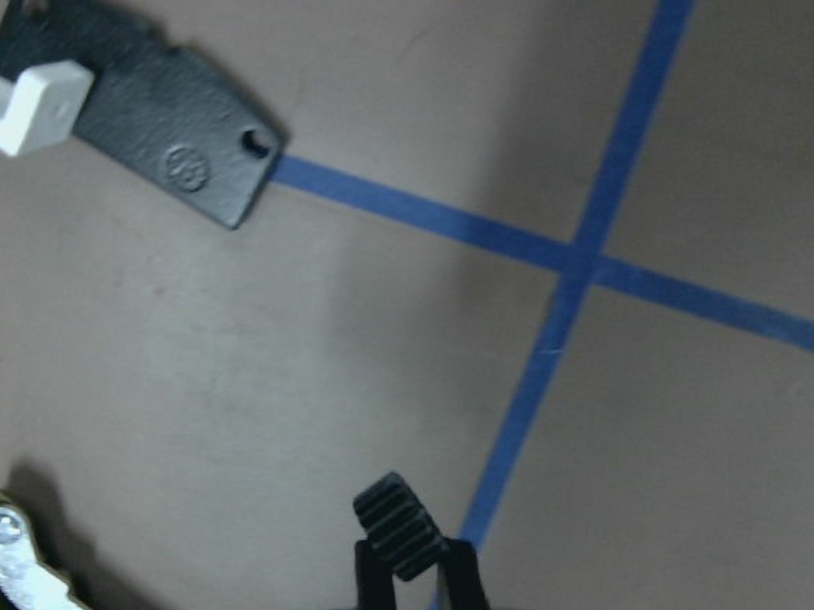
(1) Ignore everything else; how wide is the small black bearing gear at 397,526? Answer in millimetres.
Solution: 15 mm
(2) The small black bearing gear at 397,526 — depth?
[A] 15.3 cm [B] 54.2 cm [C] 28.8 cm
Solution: [A]
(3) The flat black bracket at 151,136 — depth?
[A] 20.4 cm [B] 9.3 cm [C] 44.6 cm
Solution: [A]
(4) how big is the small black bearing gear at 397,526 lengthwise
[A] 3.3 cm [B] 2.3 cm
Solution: [B]
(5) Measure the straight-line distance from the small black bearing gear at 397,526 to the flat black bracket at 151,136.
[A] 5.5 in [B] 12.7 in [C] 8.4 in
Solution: [A]
